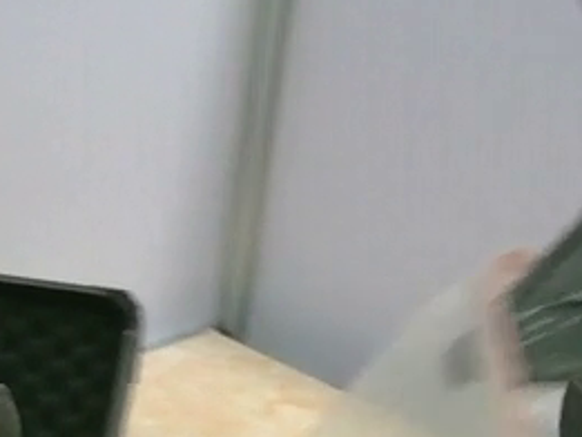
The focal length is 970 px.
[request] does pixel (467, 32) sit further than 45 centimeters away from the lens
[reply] Yes
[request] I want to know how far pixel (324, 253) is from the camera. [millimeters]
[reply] 1033 millimeters
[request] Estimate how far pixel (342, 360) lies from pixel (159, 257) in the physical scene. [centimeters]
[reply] 22.5 centimeters
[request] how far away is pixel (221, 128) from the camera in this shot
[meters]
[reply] 1.027 meters
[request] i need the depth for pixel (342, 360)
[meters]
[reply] 1.038 meters
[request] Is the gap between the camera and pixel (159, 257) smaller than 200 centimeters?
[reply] Yes
